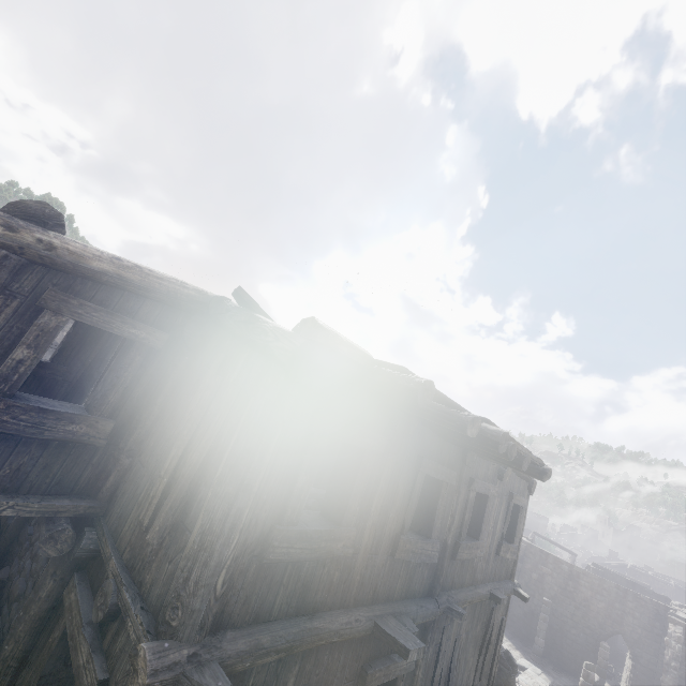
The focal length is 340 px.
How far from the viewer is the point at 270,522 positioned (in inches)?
128

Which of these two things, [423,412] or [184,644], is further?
[423,412]

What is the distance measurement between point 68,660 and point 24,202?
188 inches

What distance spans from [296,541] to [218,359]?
2.25m

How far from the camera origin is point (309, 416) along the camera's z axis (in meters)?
3.54

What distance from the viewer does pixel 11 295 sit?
352 cm

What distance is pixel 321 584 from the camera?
3.79 metres

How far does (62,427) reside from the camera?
3.81 m

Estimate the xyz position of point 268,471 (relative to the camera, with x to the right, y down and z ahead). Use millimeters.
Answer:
(-685, 1178, 3154)

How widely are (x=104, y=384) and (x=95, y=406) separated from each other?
298 millimetres

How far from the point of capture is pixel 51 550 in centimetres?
362

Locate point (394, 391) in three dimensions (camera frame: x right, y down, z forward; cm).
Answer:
(44, 41, 291)

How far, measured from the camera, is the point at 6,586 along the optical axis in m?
4.49

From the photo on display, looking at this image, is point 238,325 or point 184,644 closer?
point 184,644

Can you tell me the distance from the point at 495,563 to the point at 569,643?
27.8m

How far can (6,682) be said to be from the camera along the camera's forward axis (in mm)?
3604

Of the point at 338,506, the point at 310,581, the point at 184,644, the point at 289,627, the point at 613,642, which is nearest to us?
the point at 184,644

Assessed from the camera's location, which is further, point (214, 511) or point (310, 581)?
point (310, 581)

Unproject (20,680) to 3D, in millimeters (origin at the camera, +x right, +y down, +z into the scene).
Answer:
(-3351, 3507, 3568)

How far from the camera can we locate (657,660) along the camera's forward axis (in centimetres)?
2231

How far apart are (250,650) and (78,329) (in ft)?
23.9

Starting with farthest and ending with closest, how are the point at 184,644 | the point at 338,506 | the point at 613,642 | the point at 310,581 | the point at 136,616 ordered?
the point at 613,642
the point at 338,506
the point at 310,581
the point at 136,616
the point at 184,644

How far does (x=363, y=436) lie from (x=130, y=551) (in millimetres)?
2648
